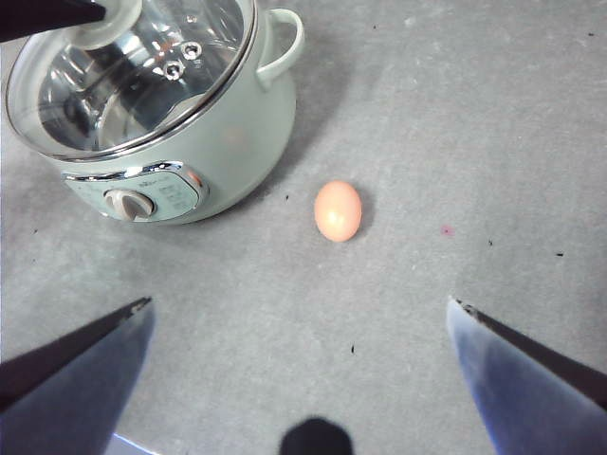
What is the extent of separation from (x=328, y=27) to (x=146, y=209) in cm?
31.6

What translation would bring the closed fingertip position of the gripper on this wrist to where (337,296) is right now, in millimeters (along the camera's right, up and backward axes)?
(23, -36, -243)

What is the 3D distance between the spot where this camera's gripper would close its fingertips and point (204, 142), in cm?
23.8

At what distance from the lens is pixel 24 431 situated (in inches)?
2.94

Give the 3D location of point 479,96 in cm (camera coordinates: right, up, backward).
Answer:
(16.7, 12.9, -42.7)

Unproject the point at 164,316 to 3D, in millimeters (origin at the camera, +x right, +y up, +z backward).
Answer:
(-139, -86, -407)

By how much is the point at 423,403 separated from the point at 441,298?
0.083 metres

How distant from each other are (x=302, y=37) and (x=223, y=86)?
8.0 cm

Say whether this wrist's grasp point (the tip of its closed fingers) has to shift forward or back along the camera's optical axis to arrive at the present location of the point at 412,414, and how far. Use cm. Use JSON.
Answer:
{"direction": "forward", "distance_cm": 19.1}

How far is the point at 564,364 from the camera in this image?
94 mm

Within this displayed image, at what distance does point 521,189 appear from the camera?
377 mm

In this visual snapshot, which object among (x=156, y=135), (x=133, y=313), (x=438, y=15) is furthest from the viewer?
(x=438, y=15)

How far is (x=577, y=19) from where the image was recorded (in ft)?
1.434

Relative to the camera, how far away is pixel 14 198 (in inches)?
20.42

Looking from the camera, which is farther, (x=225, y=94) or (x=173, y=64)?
(x=173, y=64)

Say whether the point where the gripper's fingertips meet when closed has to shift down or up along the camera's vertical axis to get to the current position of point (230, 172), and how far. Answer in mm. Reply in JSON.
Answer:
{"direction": "up", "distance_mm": 73}

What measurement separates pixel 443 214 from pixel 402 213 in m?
0.036

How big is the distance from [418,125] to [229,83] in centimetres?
19.8

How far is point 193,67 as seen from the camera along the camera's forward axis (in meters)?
0.455

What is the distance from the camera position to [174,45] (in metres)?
0.439

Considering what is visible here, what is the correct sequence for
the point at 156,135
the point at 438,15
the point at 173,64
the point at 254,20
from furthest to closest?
the point at 438,15
the point at 173,64
the point at 254,20
the point at 156,135

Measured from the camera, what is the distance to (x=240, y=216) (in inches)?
17.12

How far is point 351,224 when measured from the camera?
37.0 cm

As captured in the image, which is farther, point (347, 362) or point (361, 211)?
point (361, 211)

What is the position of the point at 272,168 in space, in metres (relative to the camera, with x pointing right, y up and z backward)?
(-0.038, 0.058, -0.423)

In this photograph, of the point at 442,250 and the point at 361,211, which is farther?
the point at 361,211

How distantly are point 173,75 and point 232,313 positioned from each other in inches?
10.29
